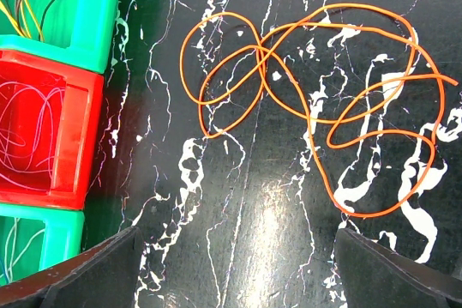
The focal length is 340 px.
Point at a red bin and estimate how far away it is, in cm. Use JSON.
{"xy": [31, 106], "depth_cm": 36.7}
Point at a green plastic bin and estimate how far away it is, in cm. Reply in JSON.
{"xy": [79, 23], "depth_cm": 27.4}
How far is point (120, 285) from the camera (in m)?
0.12
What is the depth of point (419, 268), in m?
0.09
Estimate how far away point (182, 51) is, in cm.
28.3
